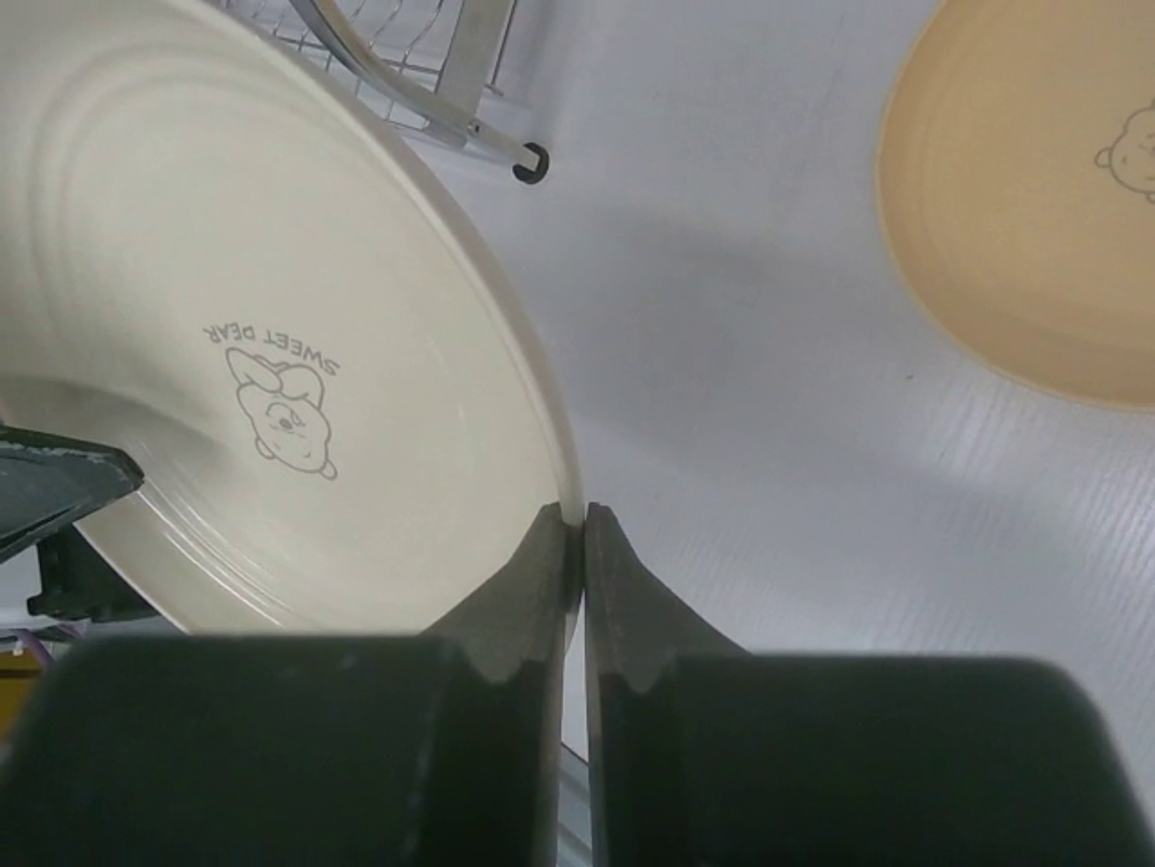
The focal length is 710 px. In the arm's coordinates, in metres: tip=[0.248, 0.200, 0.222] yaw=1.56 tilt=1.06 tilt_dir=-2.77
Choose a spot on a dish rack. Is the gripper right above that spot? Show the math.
Dish rack: at (406, 80)
Going straight down, the gripper lands at: (833, 502)
Error right in the image ~ -0.162 m
Error up in the image ~ 0.201 m
Image right, in the arm's axes = (cos(yaw), sin(yaw)) = (cos(1.56), sin(1.56)) = (0.011, 1.000)
Image up, in the arm's axes = (-sin(yaw), cos(yaw)) = (-1.000, 0.011)
Move = error right * image right + error up * image up = -0.162 * (0.011, 1.000) + 0.201 * (-1.000, 0.011) = (-0.203, -0.160) m
New position = tip + move = (0.248, 0.200) + (-0.203, -0.160) = (0.045, 0.040) m
Length of the move = sqrt((-0.203)**2 + (-0.160)**2) = 0.258 m
Lined up (within 0.02 m)? 0.258 >= 0.02, so no
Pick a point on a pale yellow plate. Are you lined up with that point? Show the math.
Pale yellow plate: at (1016, 154)
Going straight down, the gripper lands at: (833, 502)
Error right in the image ~ 0.078 m
Error up in the image ~ 0.142 m
Image right, in the arm's axes = (cos(yaw), sin(yaw)) = (cos(1.56), sin(1.56)) = (0.011, 1.000)
Image up, in the arm's axes = (-sin(yaw), cos(yaw)) = (-1.000, 0.011)
Move = error right * image right + error up * image up = 0.078 * (0.011, 1.000) + 0.142 * (-1.000, 0.011) = (-0.141, 0.080) m
New position = tip + move = (0.248, 0.200) + (-0.141, 0.080) = (0.107, 0.280) m
Length of the move = sqrt((-0.141)**2 + 0.080**2) = 0.162 m
Lined up (within 0.02 m)? 0.162 >= 0.02, so no
